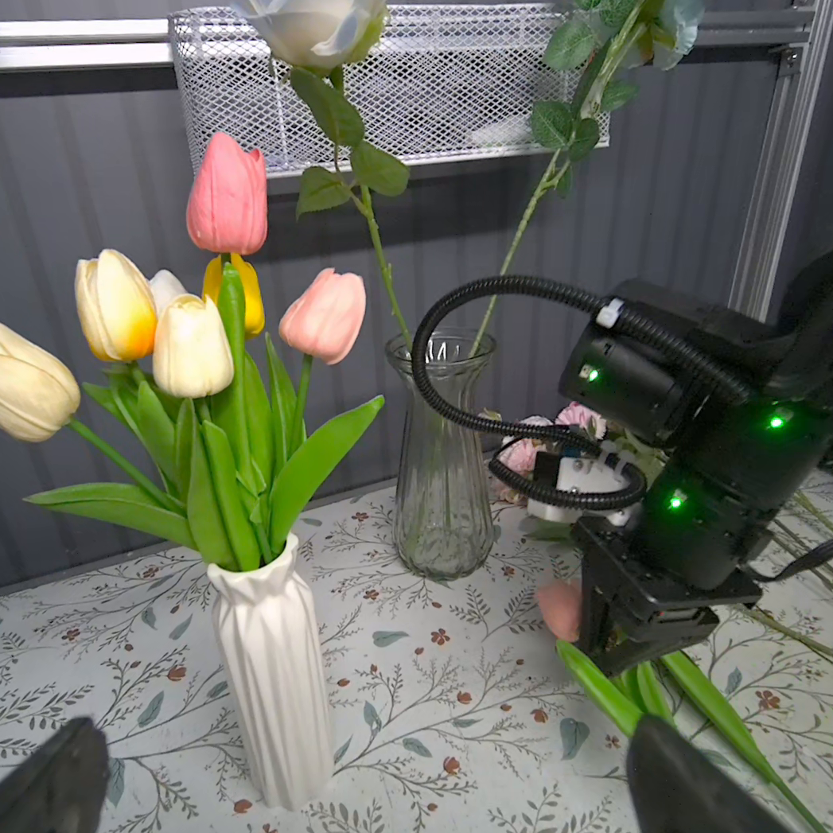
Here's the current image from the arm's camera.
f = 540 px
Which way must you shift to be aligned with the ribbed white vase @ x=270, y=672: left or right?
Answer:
left
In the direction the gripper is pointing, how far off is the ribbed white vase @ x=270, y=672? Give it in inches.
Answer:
around 5.9in
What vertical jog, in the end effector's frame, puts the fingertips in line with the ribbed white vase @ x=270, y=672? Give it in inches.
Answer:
down: 6.2in
